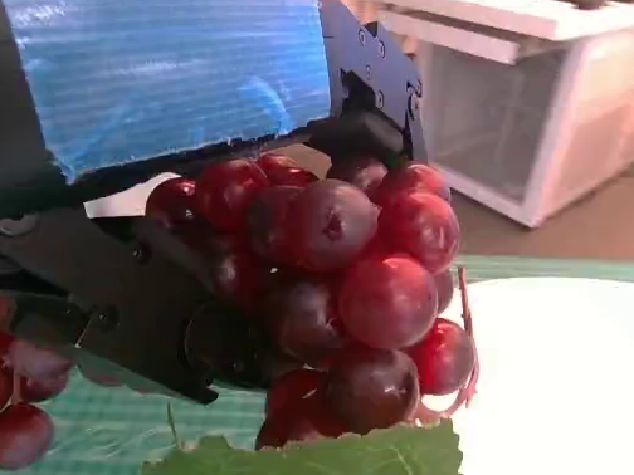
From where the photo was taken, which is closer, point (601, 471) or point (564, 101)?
point (601, 471)

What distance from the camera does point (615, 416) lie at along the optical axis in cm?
27.7

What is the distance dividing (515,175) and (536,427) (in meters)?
1.737

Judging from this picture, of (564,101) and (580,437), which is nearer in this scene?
(580,437)

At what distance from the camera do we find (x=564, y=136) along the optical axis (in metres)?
1.707

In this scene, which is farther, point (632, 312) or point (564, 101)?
point (564, 101)

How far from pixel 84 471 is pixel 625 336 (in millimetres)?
319

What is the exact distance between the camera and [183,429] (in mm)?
269

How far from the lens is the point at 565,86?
1.602 meters

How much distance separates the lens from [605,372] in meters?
0.300

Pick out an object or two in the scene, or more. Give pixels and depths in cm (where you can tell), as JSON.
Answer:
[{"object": "green leaf", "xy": [325, 474]}, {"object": "grapes", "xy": [357, 290]}, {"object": "plate", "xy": [603, 404], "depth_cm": 28.4}]

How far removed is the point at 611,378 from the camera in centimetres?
29.7

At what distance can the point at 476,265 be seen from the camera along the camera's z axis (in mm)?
416

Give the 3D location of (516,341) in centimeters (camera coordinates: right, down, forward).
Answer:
(12.6, 6.6, 30.8)

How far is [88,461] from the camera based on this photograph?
25.4 centimetres

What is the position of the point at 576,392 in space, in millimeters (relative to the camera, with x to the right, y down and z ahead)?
(156, 94, 291)

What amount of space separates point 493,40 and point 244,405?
1.698 metres

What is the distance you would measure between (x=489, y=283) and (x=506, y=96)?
1677 mm
